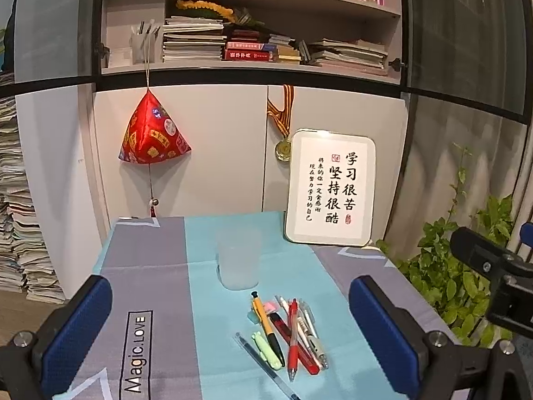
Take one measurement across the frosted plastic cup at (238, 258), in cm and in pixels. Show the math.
Physical span ≈ 6.6 cm
Edges: (217, 258), (259, 258)
Apparent span = 259 − 217 = 42 px
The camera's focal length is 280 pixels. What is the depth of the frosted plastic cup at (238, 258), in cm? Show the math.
Distance = focal length × physical span / apparent span = 280 × 6.6 / 42 = 44.0 cm
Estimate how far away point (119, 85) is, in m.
0.744
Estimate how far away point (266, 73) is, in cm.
78.5
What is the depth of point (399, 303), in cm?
40.4
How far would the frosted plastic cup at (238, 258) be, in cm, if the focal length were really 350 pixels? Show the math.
Distance = focal length × physical span / apparent span = 350 × 6.6 / 42 = 55.0 cm
